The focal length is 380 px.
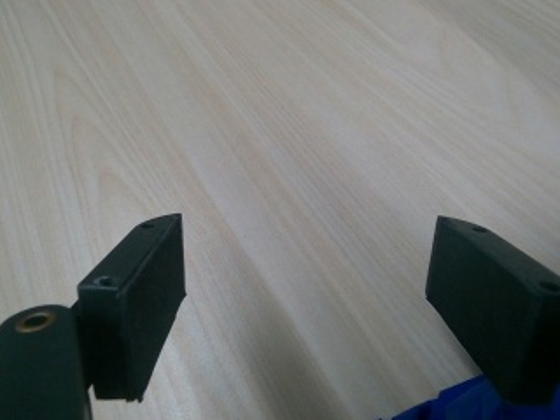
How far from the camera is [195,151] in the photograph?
17.6 centimetres

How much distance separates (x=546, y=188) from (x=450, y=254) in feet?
0.30

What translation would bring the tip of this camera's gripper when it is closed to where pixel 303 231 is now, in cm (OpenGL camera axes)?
(0.4, -0.2, -4.0)

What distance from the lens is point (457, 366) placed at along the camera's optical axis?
12.5cm

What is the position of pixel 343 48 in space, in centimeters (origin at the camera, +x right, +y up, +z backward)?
(3.3, 8.4, -19.8)

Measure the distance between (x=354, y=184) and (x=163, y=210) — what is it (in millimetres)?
82

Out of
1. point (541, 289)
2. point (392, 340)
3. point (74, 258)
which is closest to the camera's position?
point (541, 289)

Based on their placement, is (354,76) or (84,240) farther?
(354,76)

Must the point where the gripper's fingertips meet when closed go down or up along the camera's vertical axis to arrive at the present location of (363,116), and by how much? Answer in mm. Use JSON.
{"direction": "up", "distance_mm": 50}

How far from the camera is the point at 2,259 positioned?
157 millimetres

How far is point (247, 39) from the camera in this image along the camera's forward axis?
208 millimetres

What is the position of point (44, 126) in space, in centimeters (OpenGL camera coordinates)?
(-12.1, 4.3, -19.1)

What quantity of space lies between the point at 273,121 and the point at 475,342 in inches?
5.07

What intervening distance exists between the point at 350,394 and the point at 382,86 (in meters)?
0.14

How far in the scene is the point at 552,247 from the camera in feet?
0.46

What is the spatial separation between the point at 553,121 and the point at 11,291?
238 millimetres

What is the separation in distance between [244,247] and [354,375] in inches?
2.40

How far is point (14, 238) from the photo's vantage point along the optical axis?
0.530 feet

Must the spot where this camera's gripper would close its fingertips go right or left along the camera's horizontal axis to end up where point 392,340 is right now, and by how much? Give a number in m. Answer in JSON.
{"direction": "right", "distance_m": 0.033}

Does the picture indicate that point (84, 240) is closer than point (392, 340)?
No

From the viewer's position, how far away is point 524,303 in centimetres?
6.7

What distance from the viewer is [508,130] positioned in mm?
166

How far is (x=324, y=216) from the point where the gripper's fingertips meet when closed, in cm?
4.4

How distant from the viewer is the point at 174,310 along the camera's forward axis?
8.9cm

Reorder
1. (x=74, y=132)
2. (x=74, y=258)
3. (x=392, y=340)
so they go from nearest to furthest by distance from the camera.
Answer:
(x=392, y=340), (x=74, y=258), (x=74, y=132)

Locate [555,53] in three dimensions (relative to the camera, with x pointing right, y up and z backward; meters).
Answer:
(0.130, 0.074, -0.182)

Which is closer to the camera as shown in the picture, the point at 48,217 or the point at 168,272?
the point at 168,272
